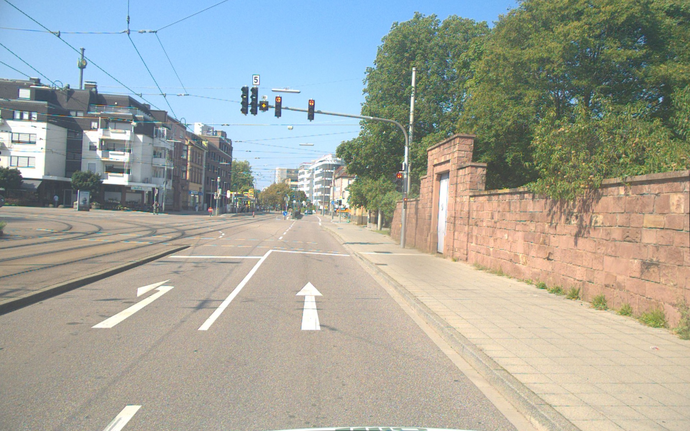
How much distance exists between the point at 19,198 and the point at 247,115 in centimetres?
6110

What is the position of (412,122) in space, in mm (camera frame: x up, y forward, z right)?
(5158, 34947, 3705)

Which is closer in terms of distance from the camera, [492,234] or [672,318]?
[672,318]

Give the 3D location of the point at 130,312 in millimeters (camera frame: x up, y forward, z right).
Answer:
(-1390, 8428, -3201)

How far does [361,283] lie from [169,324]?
5186mm

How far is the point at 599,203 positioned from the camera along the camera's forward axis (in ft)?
31.3

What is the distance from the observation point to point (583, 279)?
9992 mm

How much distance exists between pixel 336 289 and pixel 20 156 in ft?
243

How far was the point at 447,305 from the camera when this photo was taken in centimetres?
891

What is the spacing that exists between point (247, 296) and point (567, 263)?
5.82 meters

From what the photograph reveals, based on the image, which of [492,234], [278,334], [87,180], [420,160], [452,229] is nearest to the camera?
[278,334]

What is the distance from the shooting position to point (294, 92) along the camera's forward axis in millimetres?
34847

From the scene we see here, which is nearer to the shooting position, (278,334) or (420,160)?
(278,334)

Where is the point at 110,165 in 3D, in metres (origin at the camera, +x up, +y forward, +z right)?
(6.08, 79.21, -32.84)

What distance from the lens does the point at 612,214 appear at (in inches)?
359

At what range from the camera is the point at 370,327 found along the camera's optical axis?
770cm

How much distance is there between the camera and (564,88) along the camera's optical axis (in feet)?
73.6

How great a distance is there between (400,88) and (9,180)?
52247 millimetres

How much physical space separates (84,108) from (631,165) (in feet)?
267

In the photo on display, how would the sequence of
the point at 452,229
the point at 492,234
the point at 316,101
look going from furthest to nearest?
the point at 316,101
the point at 452,229
the point at 492,234

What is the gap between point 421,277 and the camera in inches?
496

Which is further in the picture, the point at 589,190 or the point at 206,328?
the point at 589,190

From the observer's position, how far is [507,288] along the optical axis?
10.9 meters
